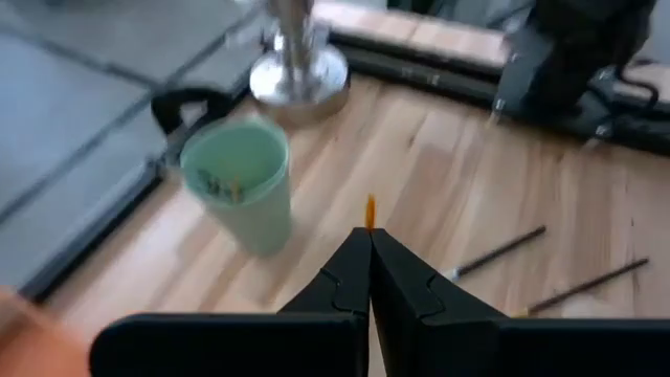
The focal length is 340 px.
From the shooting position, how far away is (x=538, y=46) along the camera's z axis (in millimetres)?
446

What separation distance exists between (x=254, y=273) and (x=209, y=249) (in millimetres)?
54

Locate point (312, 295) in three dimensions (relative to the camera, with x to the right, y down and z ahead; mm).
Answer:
(-5, 20, 65)

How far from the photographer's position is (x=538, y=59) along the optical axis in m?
0.43

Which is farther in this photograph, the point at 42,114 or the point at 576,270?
the point at 42,114

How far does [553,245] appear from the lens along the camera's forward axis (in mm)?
315

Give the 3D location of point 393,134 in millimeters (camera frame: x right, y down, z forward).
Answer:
(68, -69, 411)

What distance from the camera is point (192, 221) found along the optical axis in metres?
0.35

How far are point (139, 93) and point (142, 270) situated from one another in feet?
6.21

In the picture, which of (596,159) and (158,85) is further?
(158,85)

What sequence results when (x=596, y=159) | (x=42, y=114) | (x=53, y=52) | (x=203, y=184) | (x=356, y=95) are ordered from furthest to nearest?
(x=53, y=52), (x=42, y=114), (x=356, y=95), (x=596, y=159), (x=203, y=184)

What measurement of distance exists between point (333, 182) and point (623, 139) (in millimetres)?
330

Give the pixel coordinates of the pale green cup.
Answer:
(240, 180)

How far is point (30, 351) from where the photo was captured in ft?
0.91

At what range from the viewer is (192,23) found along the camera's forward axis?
2301 mm

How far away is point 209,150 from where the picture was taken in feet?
0.90

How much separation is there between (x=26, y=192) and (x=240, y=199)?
1.80 meters

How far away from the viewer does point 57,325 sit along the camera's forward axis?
29.1cm
